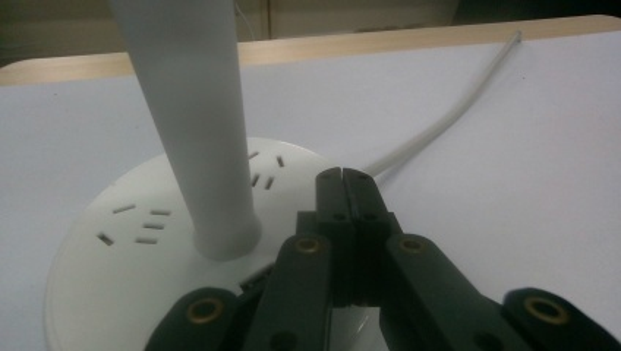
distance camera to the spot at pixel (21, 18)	99.3 cm
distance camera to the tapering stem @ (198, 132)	7.5 cm
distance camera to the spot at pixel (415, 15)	144.4 cm
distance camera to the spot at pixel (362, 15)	137.2 cm
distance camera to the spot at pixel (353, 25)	139.4 cm
